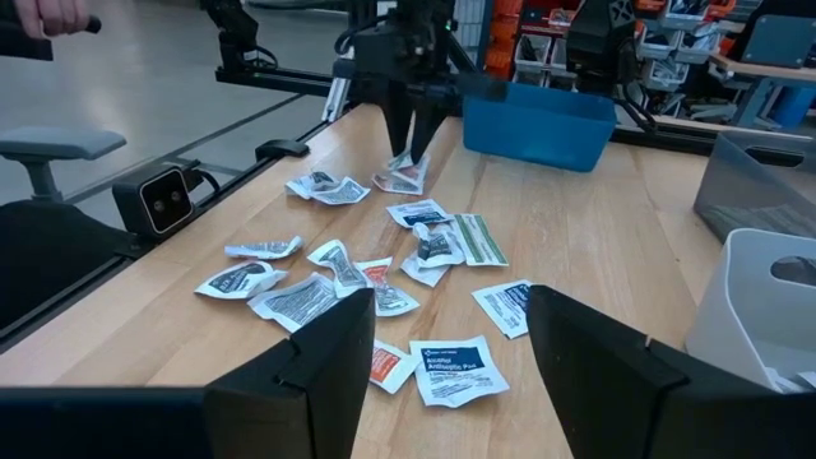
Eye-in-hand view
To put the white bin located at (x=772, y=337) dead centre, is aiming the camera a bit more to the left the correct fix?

No.

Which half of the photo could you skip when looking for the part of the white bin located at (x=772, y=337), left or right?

Left.

